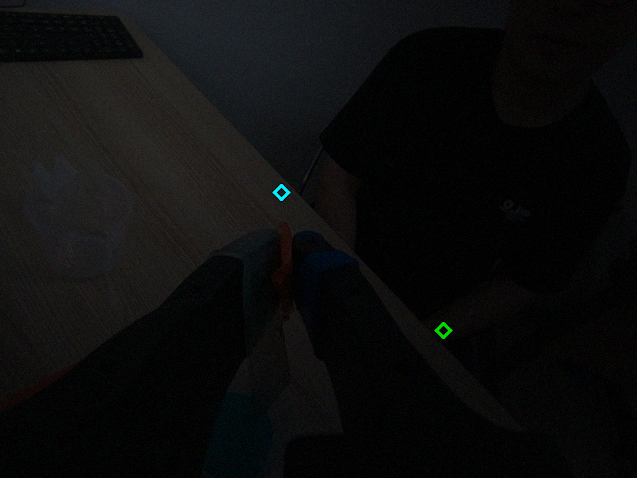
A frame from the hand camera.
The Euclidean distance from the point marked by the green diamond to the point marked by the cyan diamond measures 37.7 cm.
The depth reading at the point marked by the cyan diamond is 62.3 cm.
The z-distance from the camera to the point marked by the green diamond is 69.8 cm.
